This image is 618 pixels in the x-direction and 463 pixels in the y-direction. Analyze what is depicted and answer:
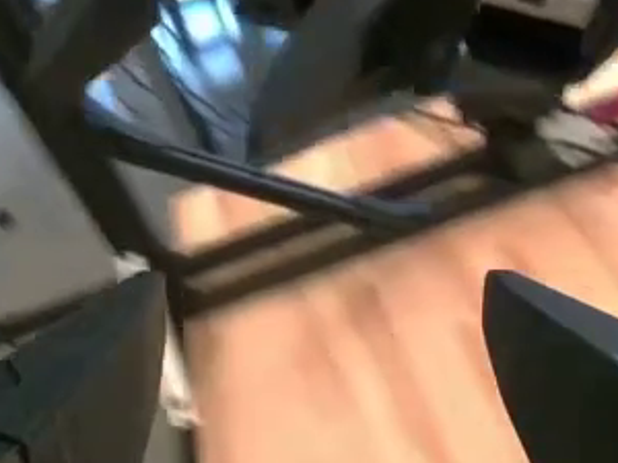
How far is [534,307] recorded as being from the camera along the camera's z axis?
0.094m

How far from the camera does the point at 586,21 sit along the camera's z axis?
185 millimetres

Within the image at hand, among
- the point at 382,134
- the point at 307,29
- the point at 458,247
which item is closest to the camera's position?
the point at 307,29

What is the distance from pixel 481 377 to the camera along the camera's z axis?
55.1cm

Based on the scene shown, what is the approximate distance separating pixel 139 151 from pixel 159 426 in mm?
256

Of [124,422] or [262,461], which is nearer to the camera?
[124,422]

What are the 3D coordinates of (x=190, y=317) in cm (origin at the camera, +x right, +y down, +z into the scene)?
(-12.4, 8.9, 70.3)

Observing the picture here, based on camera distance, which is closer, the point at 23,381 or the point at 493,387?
the point at 23,381

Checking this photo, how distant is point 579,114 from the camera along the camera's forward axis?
2.324ft

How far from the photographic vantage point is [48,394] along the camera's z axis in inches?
2.54

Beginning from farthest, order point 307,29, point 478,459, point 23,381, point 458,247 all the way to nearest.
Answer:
point 458,247 → point 478,459 → point 307,29 → point 23,381

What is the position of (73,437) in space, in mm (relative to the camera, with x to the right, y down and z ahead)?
(-23, 20, 66)

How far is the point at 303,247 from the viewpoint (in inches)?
28.23

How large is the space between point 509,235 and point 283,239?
23.4cm

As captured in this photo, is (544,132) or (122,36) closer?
(122,36)

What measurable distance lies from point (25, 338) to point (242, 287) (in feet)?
0.782

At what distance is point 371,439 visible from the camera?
0.539 m

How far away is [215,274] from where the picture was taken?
72.7cm

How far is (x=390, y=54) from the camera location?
0.575ft

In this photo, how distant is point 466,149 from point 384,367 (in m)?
0.291

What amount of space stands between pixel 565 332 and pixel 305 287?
0.602 m

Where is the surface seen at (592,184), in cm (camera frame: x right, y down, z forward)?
(27.6, -4.7, 66.8)

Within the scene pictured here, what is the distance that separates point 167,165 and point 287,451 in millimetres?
253
